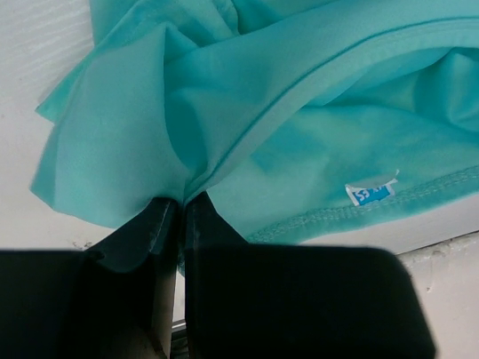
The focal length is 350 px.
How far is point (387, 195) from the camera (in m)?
0.189
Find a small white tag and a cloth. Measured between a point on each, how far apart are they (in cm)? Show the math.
Small white tag: at (375, 189), depth ≈ 19.1 cm
Cloth: at (267, 72), depth ≈ 16.2 cm
Gap across the image ≈ 8.8 cm
Depth gap = 19.1 − 16.2 = 2.9 cm
Distance = √(gap across the image² + depth gap²) = √(8.8² + 2.9²) = 9.3 cm
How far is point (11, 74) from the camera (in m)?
0.219
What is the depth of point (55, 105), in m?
0.225
